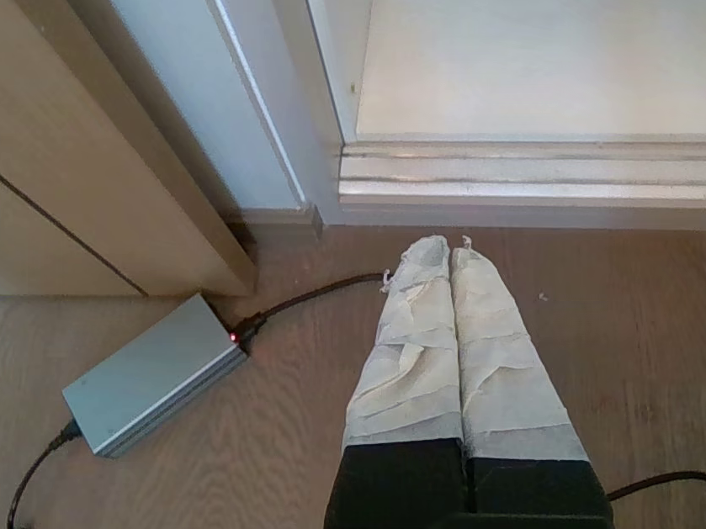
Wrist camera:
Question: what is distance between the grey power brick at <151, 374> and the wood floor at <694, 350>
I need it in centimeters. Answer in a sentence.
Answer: In the real scene, the grey power brick at <151, 374> and the wood floor at <694, 350> are separated by 69.8 cm, point to point.

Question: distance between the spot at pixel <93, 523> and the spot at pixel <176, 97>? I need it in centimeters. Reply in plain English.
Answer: Straight-line distance, the spot at pixel <93, 523> to the spot at pixel <176, 97>: 53.1 cm.

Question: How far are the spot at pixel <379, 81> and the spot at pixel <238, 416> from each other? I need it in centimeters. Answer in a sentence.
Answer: The distance separating the spot at pixel <379, 81> and the spot at pixel <238, 416> is roughly 53.6 cm.

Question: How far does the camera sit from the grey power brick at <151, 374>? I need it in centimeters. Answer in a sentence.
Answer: In this image, the depth of the grey power brick at <151, 374> is roughly 71.0 cm.

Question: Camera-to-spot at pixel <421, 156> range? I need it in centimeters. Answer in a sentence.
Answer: The camera depth at the spot at pixel <421, 156> is 79.1 cm.

